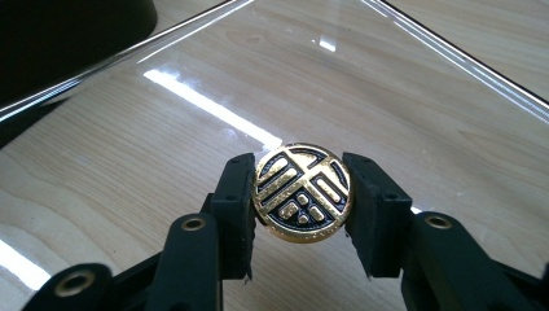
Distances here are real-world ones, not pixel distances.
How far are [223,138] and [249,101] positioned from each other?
3.2 cm

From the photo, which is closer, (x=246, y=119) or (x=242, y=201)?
(x=242, y=201)

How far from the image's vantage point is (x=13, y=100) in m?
0.160

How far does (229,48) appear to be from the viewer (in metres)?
0.213

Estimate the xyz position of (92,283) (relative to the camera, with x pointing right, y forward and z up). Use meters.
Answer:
(-0.034, 0.052, -0.024)

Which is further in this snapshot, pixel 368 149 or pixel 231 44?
pixel 231 44

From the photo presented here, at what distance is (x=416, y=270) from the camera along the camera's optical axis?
2.54 inches

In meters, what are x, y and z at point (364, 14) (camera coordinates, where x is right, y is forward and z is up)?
(0.076, 0.235, 0.118)

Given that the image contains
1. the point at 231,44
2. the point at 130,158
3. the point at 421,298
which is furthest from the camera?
the point at 231,44

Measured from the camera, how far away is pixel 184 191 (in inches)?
6.00

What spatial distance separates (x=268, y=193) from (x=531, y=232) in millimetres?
145

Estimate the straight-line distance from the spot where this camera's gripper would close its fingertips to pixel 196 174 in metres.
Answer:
0.069

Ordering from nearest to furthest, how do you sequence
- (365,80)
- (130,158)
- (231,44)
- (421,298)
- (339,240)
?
1. (421,298)
2. (339,240)
3. (130,158)
4. (365,80)
5. (231,44)

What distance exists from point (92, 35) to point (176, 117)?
0.259ft

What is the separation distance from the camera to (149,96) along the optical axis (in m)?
0.188

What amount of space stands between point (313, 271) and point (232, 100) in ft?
0.379

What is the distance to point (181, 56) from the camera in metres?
0.209

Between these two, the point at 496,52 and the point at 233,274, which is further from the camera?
the point at 496,52

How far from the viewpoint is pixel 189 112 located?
181mm

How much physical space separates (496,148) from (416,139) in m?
0.047

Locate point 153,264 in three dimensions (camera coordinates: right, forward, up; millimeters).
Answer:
(-27, 63, -25)

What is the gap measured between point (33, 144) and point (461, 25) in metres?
0.320

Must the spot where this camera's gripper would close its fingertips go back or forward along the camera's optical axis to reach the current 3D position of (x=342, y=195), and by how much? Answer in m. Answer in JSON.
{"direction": "back", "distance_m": 0.028}

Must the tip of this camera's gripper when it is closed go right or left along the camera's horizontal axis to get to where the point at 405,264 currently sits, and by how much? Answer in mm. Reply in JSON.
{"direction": "right", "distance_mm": 24}

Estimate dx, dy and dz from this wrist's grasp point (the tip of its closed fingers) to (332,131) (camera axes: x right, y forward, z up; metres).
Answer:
(0.027, 0.061, 0.021)

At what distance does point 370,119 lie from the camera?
178mm

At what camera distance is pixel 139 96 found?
188 millimetres
